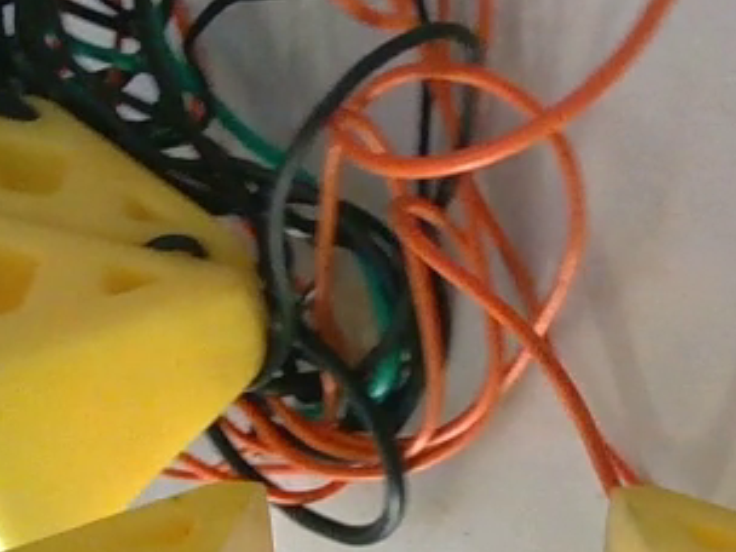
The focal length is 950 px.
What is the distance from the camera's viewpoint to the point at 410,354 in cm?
12.8

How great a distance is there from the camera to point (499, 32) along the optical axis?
0.120 metres

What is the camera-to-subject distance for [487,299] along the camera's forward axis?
112 mm

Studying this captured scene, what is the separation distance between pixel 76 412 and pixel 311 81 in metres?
0.075

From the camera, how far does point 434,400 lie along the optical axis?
0.125 m

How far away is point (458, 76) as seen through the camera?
0.112 meters

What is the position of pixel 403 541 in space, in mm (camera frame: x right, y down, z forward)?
(5, 39, 143)

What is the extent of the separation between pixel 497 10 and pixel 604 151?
0.081ft

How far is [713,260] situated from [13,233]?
0.243ft

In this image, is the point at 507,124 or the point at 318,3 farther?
the point at 318,3

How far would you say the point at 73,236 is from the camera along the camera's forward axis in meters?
0.105

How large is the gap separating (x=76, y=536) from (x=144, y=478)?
0.068ft

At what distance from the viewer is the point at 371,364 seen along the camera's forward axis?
126 mm

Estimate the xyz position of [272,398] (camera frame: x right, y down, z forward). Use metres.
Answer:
(-0.013, 0.016, 0.130)

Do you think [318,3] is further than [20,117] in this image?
Yes

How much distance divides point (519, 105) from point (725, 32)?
2.4 centimetres

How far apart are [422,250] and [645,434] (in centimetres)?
3.3

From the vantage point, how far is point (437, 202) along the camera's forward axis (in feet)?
0.401

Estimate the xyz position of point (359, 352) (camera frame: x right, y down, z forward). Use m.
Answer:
(-0.001, 0.010, 0.134)

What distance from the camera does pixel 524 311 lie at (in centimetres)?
12.0
